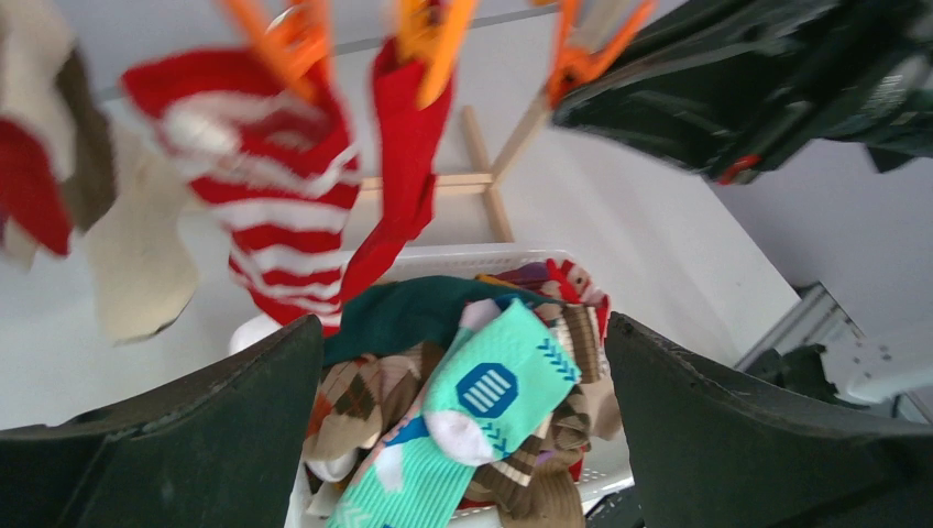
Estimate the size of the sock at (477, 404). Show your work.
True span ≈ 12.7 cm
Edges: (434, 439), (556, 342)
Apparent span = √((556 − 434)² + (439 − 342)²) = 156 px
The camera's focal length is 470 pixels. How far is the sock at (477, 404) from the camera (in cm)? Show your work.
Depth = focal length × true span / apparent span = 470 × 12.7 / 156 = 38.3 cm
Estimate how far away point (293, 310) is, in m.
0.262
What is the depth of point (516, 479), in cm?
38.9
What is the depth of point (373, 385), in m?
0.386
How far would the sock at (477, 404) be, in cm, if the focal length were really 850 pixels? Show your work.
Depth = focal length × true span / apparent span = 850 × 12.7 / 156 = 69.2 cm
